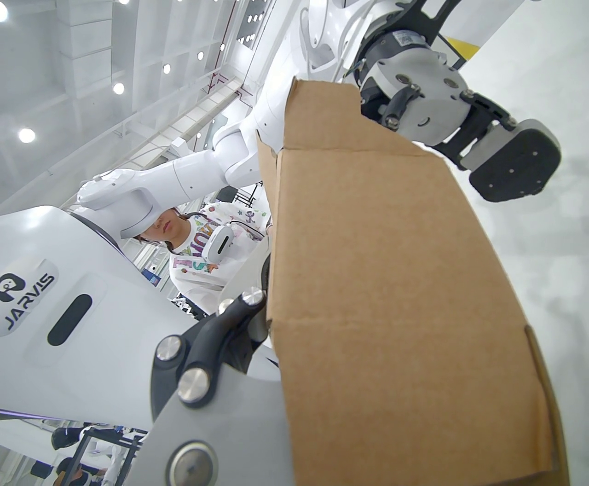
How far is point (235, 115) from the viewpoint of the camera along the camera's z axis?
21.639 feet

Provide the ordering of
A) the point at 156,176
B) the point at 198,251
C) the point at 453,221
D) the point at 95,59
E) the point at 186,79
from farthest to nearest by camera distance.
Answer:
the point at 186,79 → the point at 95,59 → the point at 198,251 → the point at 156,176 → the point at 453,221

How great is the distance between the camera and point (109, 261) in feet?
1.104

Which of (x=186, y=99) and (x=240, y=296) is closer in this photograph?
(x=240, y=296)

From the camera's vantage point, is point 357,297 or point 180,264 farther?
point 180,264

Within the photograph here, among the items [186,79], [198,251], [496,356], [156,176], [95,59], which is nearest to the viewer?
[496,356]

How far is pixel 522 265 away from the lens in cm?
19.6

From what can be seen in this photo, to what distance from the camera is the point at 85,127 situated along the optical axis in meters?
4.105

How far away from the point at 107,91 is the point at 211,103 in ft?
9.075

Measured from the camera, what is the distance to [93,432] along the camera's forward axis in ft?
4.727

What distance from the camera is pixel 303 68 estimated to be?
254mm

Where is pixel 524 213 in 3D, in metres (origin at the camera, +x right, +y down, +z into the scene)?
(0.250, -0.019, 0.211)

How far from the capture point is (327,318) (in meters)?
0.062

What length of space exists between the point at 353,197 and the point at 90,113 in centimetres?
604.5

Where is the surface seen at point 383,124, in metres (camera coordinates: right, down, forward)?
(0.062, -0.070, 0.139)

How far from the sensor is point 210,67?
6.303m

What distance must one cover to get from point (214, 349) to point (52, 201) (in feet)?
19.904

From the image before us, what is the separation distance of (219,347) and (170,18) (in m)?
6.630

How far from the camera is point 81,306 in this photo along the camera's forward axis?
0.281 meters

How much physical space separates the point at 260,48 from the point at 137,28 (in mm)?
3463

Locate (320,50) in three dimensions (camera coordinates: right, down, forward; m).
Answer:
(0.037, -0.204, 0.238)

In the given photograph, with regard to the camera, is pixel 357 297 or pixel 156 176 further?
pixel 156 176

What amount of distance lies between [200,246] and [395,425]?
0.864 metres
